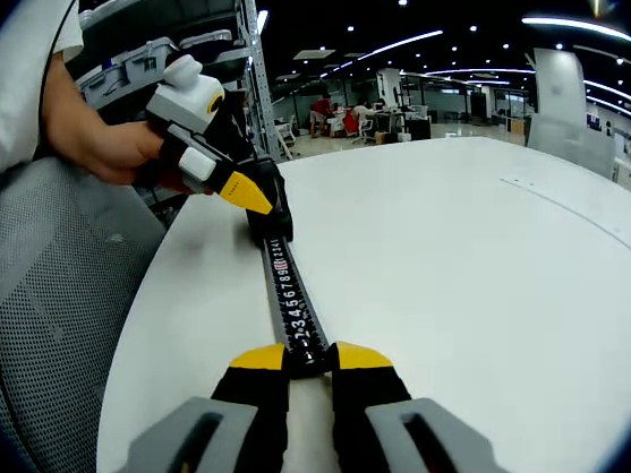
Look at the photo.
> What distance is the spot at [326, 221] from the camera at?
0.285 meters
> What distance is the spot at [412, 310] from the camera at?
0.148 meters
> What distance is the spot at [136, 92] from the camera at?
0.723 meters
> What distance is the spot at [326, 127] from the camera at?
5.630 meters
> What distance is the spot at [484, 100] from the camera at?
4.626 meters
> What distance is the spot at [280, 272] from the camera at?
0.192 meters
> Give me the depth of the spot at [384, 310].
0.154 meters
